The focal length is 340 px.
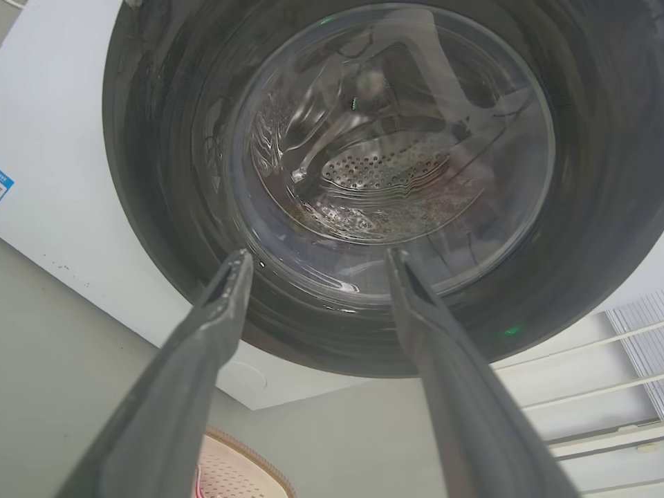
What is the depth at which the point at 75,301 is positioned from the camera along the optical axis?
525 millimetres

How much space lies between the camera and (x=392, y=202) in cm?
39.3

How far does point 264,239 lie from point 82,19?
262 millimetres

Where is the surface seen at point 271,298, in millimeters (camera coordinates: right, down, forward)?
(-74, 61, 417)

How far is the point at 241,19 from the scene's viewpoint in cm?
24.7

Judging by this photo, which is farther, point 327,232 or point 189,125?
point 327,232

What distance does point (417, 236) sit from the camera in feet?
1.332

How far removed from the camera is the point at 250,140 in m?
0.339

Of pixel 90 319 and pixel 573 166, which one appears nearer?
pixel 573 166

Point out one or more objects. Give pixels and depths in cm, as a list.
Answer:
- laundry basket (234,470): 49.7 cm

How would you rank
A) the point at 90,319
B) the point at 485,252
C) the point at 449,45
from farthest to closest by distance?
the point at 90,319 → the point at 485,252 → the point at 449,45

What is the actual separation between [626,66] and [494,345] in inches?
11.57

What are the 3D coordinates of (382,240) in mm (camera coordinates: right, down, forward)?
(63, -11, 417)

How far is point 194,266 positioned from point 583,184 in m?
0.396

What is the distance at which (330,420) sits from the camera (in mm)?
859

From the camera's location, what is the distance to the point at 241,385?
64.1 centimetres

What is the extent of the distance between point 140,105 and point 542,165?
35.8 cm

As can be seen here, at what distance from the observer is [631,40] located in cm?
21.6
